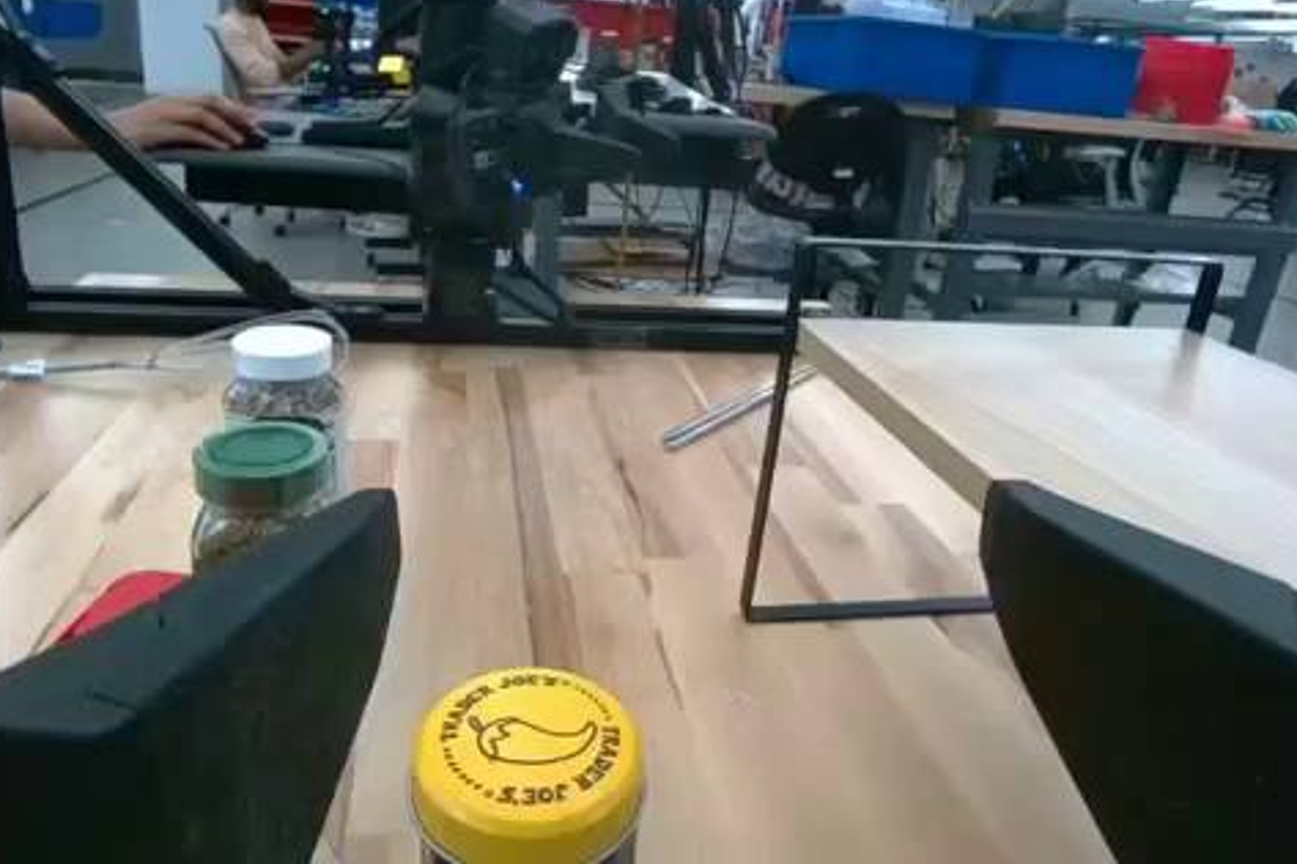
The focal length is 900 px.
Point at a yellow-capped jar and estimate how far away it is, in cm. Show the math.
Pixel: (530, 769)
Opposite edges: (412, 765), (643, 765)
Apparent size = 643 - 412 = 231 px
Physical size: about 4.7 cm
Depth = focal length * physical size / apparent size = 900 * 4.7 / 231 = 18.3 cm
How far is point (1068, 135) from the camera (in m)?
2.762
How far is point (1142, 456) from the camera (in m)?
0.268
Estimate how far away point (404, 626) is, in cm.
39.5
